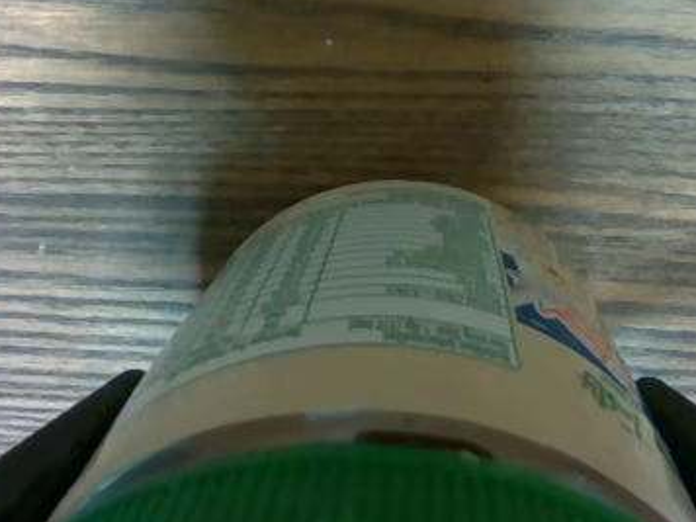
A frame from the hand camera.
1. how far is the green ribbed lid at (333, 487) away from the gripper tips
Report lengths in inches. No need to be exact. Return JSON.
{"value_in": 2}
